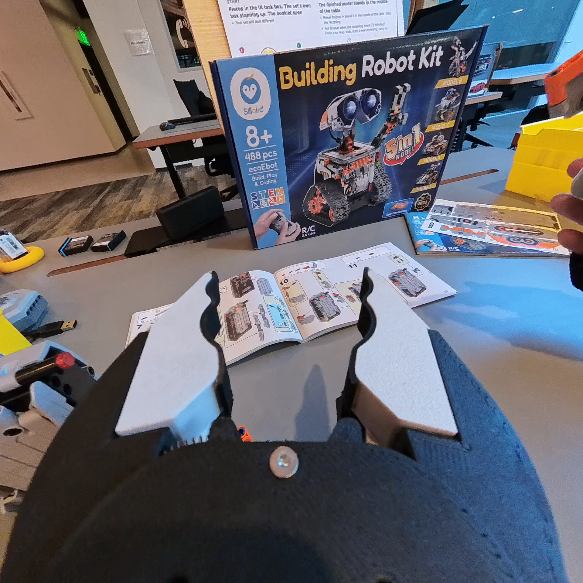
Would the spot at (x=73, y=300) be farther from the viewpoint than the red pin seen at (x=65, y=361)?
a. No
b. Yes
b
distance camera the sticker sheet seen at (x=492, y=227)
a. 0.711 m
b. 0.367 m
b
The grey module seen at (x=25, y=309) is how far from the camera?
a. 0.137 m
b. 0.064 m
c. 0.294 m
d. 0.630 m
c
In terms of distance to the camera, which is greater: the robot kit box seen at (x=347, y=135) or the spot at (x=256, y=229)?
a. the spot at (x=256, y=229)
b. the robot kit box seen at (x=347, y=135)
a
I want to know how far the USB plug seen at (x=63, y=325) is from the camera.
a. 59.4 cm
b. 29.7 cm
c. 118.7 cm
b
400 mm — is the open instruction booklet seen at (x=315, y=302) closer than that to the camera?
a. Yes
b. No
a
